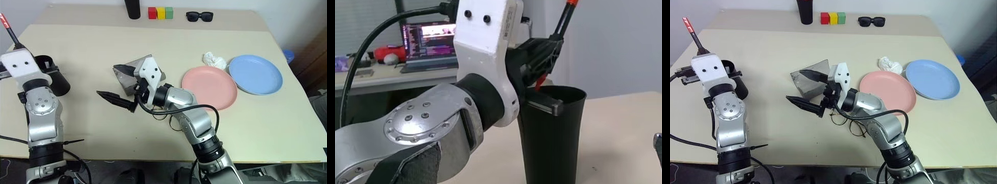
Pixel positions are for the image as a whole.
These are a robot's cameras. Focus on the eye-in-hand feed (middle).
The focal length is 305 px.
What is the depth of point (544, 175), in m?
0.33
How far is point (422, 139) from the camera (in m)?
0.19
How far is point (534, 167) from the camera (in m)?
0.33
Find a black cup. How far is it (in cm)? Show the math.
Pixel: (553, 142)
Endpoints: (520, 137), (578, 145)
Size in the image = sqrt((578 - 520)^2 + (145 - 137)^2) = 59 px
Real size ≈ 6.4 cm
Distance = focal length * real size / size in the image = 305 * 6.4 / 59 = 33.1 cm
